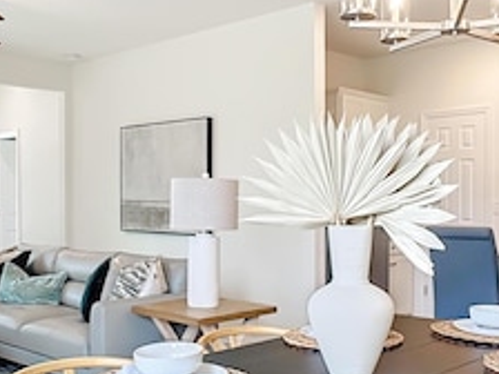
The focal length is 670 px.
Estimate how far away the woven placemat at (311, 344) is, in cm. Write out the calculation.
Edge pixels: (282, 338), (404, 341)
Actual size ≈ 38.9 cm
Size in the image = √((404 - 282)² + (341 - 338)²) = 122 px
Depth = focal length × actual size / size in the image = 670 × 38.9 / 122 = 213.6 cm
